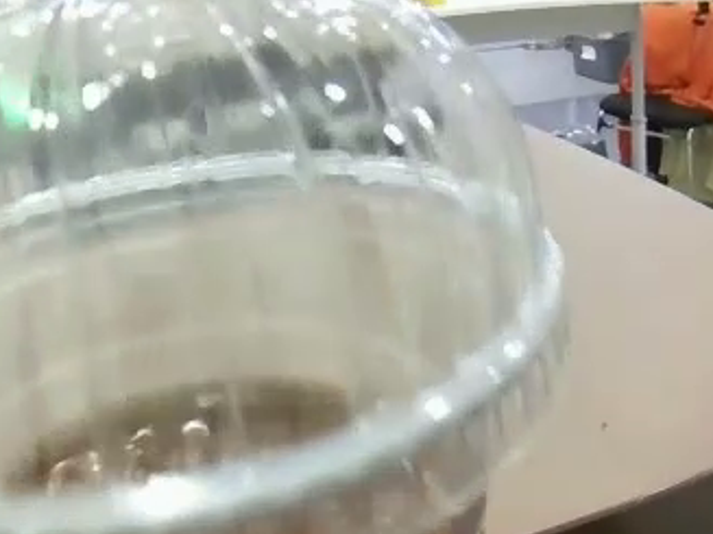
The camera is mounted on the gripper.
How much distance separates the camera from the domed cup located at x=175, y=399? I need it in cm. about 7.3cm
Using depth, how far is point x=40, y=452 from point x=421, y=227? I need it in cm. about 4.4cm
Is distance camera to point x=40, y=452 smaller than 4cm? (Y/N) N
Between point x=373, y=317 and point x=578, y=55, how much farther out is the latter? I need it in cm. about 511.8cm
From where the camera is, is point x=683, y=86 the more distant one compared to point x=203, y=330? (Y/N) Y
